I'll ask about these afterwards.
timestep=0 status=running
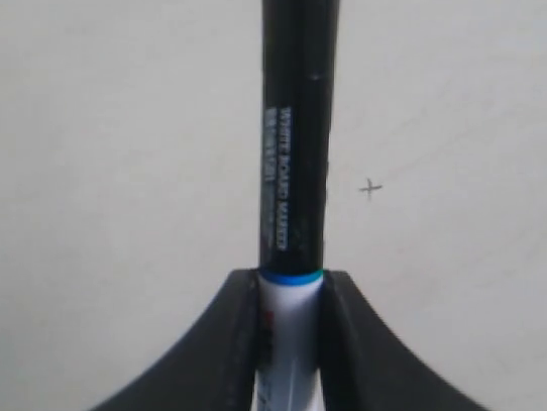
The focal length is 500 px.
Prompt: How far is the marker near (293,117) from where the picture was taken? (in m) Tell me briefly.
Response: Around 0.088 metres.

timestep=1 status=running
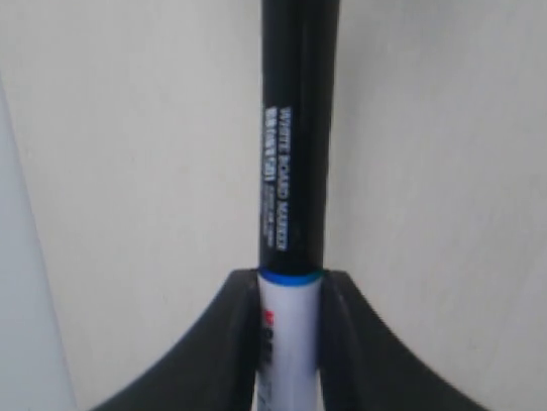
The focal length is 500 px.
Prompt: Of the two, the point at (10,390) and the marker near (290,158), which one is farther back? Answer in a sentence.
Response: The point at (10,390) is farther.

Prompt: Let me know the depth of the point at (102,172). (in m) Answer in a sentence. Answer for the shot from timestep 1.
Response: I'd say 0.237 metres.

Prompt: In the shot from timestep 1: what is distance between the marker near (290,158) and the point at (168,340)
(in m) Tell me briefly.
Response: Roughly 0.196 metres in a straight line.

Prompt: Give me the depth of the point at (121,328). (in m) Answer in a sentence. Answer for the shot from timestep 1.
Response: The depth is 0.297 metres.

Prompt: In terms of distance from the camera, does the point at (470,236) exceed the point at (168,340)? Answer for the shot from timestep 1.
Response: Nope.

